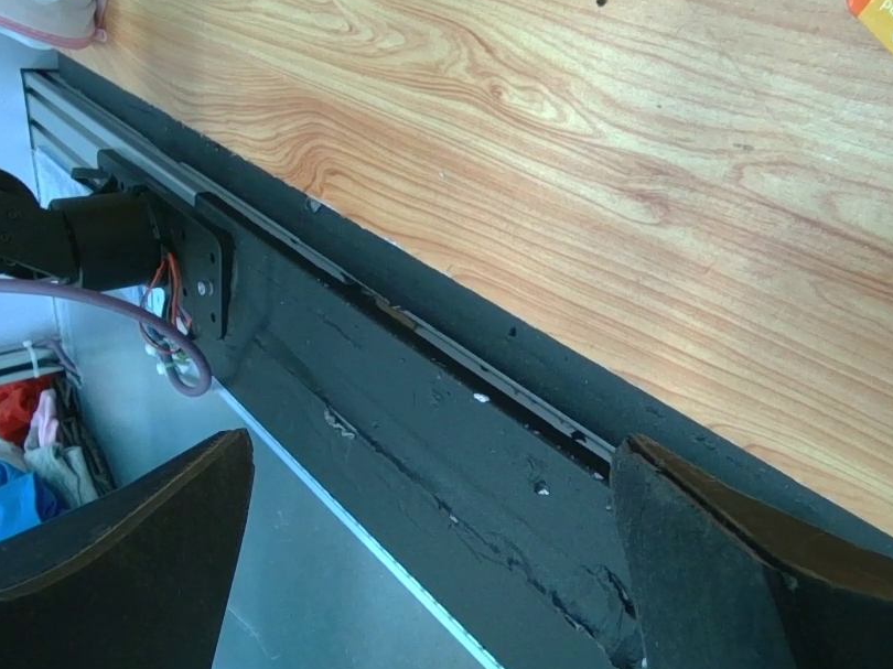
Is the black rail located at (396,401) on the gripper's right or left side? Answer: left
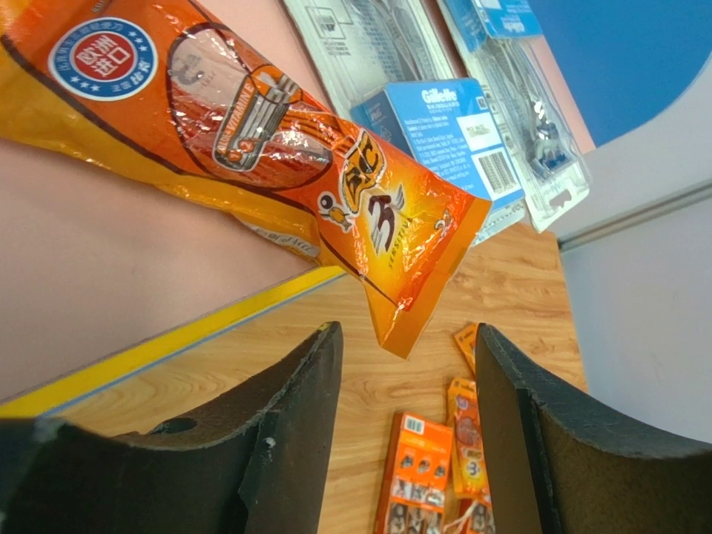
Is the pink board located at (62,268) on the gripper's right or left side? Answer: left
